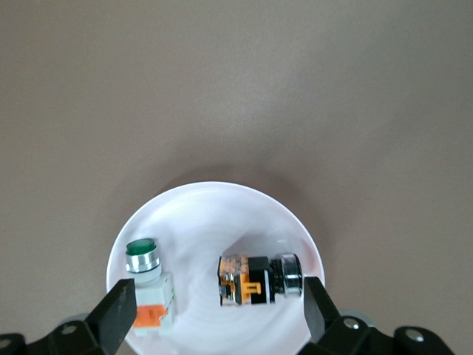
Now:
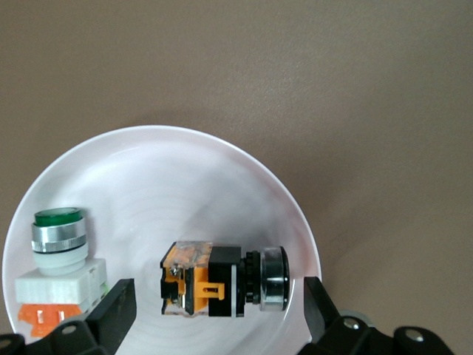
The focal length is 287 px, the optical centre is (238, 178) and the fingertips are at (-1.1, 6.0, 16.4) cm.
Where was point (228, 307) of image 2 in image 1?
[264, 297]
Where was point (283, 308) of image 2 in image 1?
[299, 295]
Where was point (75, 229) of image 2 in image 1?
[153, 255]
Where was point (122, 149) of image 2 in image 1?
[177, 197]
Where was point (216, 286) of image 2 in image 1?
[255, 285]
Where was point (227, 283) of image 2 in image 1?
[262, 282]
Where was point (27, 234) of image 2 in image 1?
[121, 259]
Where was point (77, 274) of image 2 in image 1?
[158, 284]
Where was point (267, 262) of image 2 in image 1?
[286, 265]
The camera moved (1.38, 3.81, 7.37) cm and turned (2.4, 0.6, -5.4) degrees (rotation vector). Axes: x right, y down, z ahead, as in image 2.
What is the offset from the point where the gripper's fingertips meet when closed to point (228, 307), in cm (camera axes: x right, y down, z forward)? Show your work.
Match in image 1: (264, 297)
Lens distortion: small
Corrected for the turn = (264, 297) rotated by (-2.4, -0.6, 5.4) degrees = (249, 313)
Parallax in x = 249 - 228 = 21 px
Pixels from centre = 249 - 238 = 11 px
Depth = (focal length * move right - pixels from centre * move ahead) / parallax = (287 * 1.38 - 11 * 7.37) / 21 = (396.06 - 81.07) / 21 = 314.99 / 21 = 15.0 cm
Right of the camera = (x - centre x) * depth / focal length = (228 - 238) * 15.0 / 287 = -0.5 cm
Down from the camera = (y - centre y) * depth / focal length = (307 - 178) * 15.0 / 287 = 6.7 cm
From the fingertips = (right, down, depth) - fingertips = (-0.5, 6.7, 15.0) - (-1.1, 6.0, 16.4) = (0.6, 0.7, -1.4) cm
Would closing now pinch that exact spot? yes
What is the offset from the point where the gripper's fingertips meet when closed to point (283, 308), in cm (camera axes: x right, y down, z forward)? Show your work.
Match in image 1: (299, 295)
Lens distortion: small
Corrected for the turn = (299, 295) rotated by (-2.4, -0.6, 5.4) degrees = (285, 314)
Parallax in y = 314 - 308 = 6 px, too small to triangulate
Depth ≈ 15.6 cm
Right of the camera = (x - centre x) * depth / focal length = (283 - 238) * 15.6 / 287 = 2.4 cm
Down from the camera = (y - centre y) * depth / focal length = (308 - 178) * 15.6 / 287 = 7.1 cm
From the fingertips = (right, down, depth) - fingertips = (2.4, 7.1, 15.6) - (-1.1, 6.0, 16.4) = (3.5, 1.1, -0.8) cm
Would closing now pinch that exact spot? maybe
